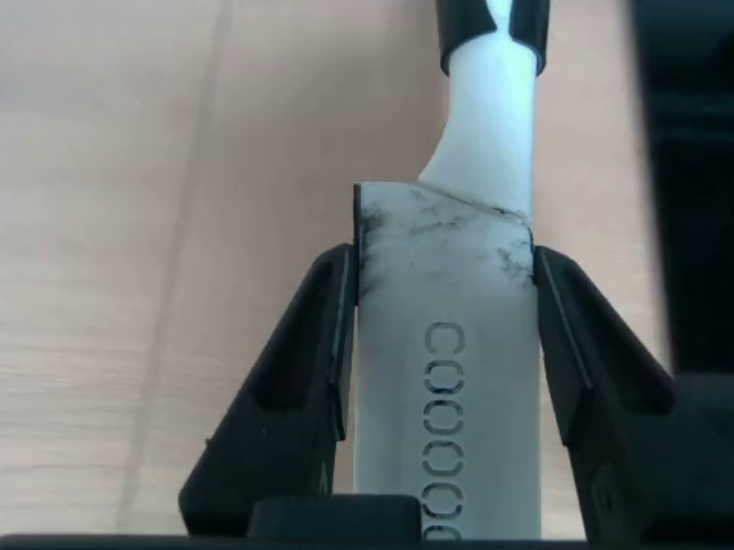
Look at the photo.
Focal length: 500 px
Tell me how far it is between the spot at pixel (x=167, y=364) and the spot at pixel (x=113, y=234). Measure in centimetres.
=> 6.3
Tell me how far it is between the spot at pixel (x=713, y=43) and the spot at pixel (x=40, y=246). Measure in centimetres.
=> 32.3
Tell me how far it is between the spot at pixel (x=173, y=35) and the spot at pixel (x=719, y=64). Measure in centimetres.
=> 26.8
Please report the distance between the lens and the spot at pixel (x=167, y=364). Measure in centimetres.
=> 19.7
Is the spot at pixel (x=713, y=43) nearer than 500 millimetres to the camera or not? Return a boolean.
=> True
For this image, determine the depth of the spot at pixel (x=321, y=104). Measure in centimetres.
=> 23.5
